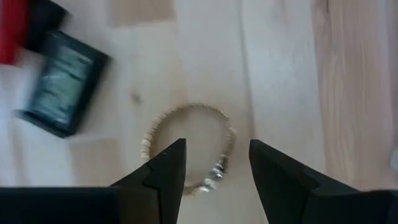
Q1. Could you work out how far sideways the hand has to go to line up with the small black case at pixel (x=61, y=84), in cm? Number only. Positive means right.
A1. -9.9

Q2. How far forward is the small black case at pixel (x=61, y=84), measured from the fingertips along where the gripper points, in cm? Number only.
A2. 3.0

